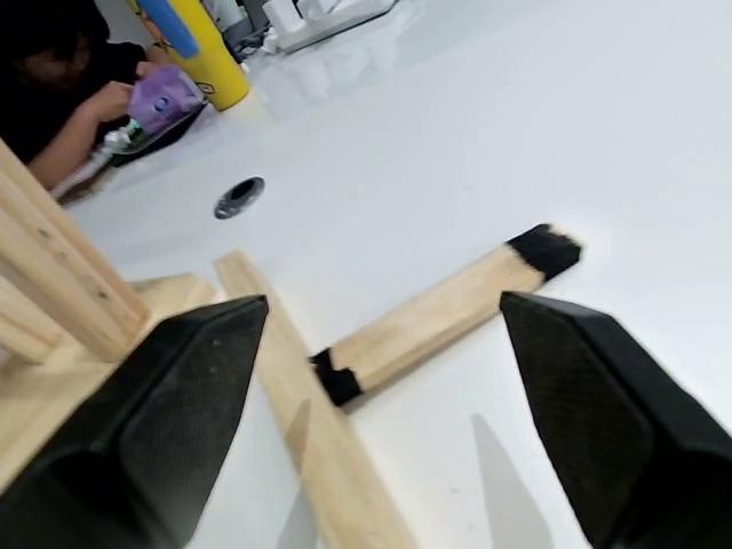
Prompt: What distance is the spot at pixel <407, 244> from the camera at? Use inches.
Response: Roughly 8.5 in

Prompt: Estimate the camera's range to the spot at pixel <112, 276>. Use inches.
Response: Roughly 7.8 in

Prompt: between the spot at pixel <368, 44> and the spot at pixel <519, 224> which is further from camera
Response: The spot at pixel <368, 44>

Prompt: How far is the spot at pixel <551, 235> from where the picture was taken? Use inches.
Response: Roughly 6.7 in

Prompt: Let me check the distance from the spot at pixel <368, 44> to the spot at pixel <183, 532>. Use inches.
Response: Roughly 22.1 in

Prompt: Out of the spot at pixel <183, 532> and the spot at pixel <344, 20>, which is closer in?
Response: The spot at pixel <183, 532>

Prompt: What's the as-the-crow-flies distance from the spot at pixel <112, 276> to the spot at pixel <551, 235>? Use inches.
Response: Roughly 9.3 in

